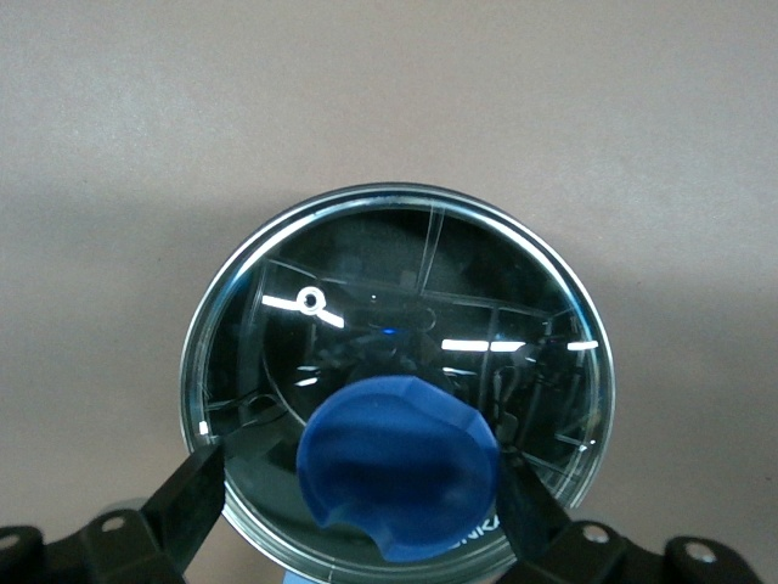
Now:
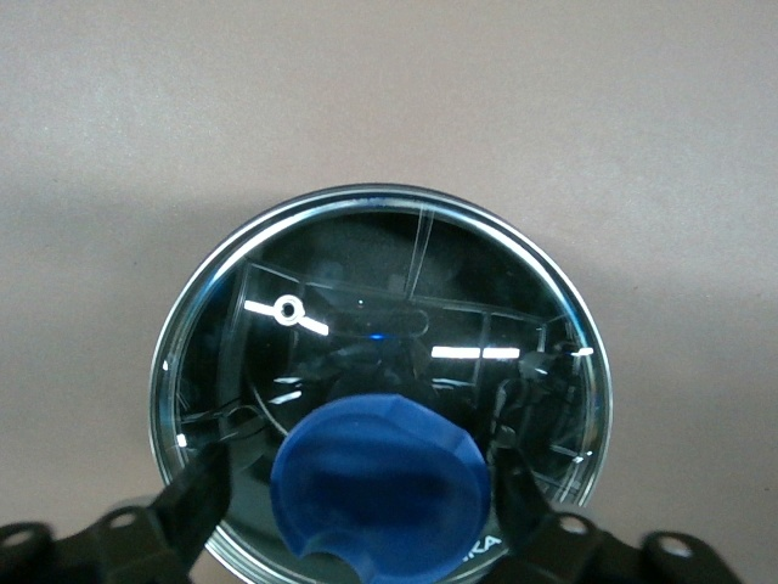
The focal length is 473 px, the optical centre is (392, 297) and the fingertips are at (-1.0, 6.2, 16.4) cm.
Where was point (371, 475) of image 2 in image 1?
[388, 452]
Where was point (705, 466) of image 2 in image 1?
[707, 456]
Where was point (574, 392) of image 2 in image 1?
[578, 383]
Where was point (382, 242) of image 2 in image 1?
[395, 239]
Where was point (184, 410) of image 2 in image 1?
[207, 399]
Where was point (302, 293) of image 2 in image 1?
[321, 287]
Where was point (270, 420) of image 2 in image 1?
[287, 408]
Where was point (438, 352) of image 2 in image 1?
[448, 344]
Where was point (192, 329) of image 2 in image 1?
[219, 320]
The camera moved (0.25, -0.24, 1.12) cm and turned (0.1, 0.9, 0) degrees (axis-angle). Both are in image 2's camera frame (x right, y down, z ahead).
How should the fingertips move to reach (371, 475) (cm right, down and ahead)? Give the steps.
In image 1: (388, 452)
Lens distortion: small
With the camera's turn undone = (388, 452) rotated by (-0.1, -0.9, 0) degrees = (381, 453)
Parallax in y = 453 − 475 = -22 px
Pixels from centre = 453 − 297 = 156 px
Depth = (focal length × move down − pixels from centre × move ahead) ÷ parallax = (473 × (-0.24) − 156 × 1.12) ÷ (-22) = (-113.52 − 174.72) ÷ (-22) = -288.24 ÷ (-22) = 13.1 cm
Right of the camera = (x − centre x) × depth ÷ focal length = (371 − 392) × 13.1 ÷ 473 = -0.6 cm
Down from the camera = (y − centre y) × depth ÷ focal length = (475 − 297) × 13.1 ÷ 473 = 4.9 cm
Offset = (right, down, depth) − fingertips = (-0.6, 4.9, 13.1) − (-1.0, 6.2, 16.4) = (0.4, -1.3, -3.3) cm
Between the fingers? maybe
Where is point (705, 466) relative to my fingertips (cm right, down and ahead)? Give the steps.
In image 1: (707, 456)
Lens distortion: small
With the camera's turn undone = (707, 456) rotated by (-0.1, -0.9, 0) degrees = (697, 455)
Parallax in y = 455 − 466 = -11 px
Pixels from centre = 455 − 297 = 158 px
Depth = (focal length × move down − pixels from centre × move ahead) ÷ parallax = (473 × (-0.24) − 158 × 1.12) ÷ (-11) = (-113.52 − 176.96) ÷ (-11) = -290.48 ÷ (-11) = 26.4 cm
Right of the camera ≈ 17.7 cm
Down from the camera ≈ 9.6 cm
Offset = (right, down, depth) − fingertips = (17.7, 9.6, 26.4) − (-1.0, 6.2, 16.4) = (18.7, 3.4, 10.0) cm
Between the fingers? no
